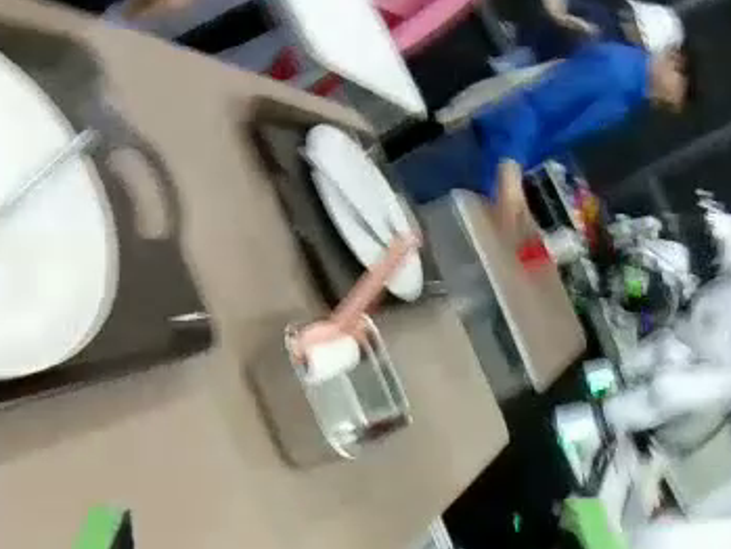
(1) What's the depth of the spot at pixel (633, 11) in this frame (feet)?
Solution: 10.0 ft
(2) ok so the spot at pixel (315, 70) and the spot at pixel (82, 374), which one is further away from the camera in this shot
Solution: The spot at pixel (315, 70)
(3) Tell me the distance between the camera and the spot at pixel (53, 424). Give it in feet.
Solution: 1.4 ft
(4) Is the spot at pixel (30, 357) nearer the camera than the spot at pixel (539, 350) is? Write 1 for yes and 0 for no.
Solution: 1
